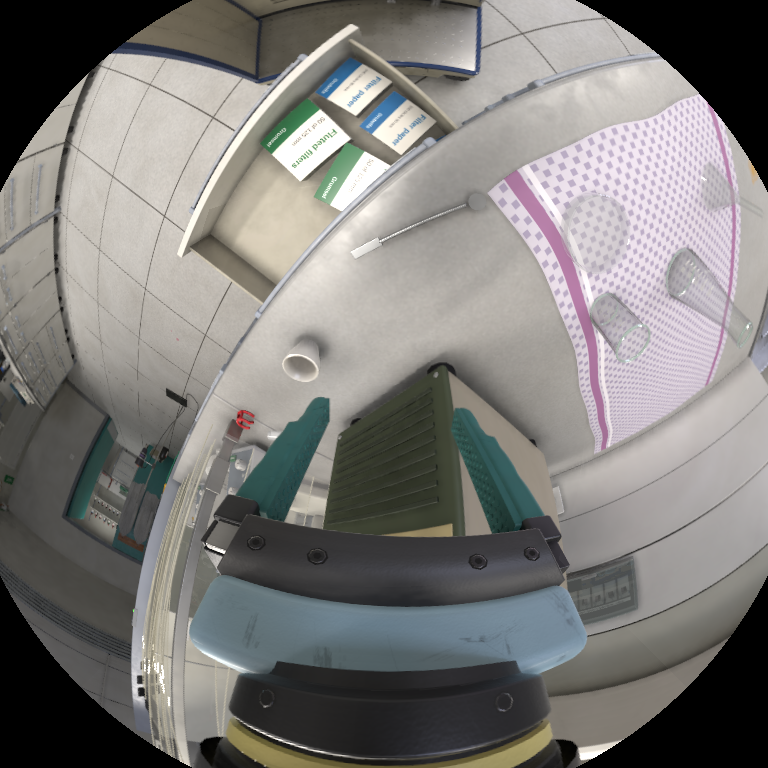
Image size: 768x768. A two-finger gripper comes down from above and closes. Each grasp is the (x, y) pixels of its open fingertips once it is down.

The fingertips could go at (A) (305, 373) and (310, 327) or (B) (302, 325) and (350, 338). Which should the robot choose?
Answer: A

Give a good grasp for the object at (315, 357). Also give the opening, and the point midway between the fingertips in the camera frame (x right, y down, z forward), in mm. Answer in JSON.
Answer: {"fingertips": [[283, 342], [330, 361]], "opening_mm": 67, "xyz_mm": [-98, -41, 317]}

